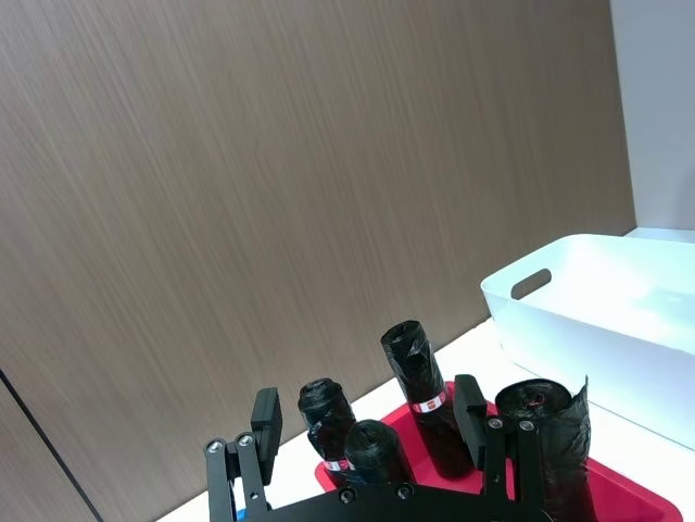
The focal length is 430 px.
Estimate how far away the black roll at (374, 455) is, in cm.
28.4
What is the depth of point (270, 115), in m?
0.519
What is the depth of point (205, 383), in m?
0.524
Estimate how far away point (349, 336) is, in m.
0.603
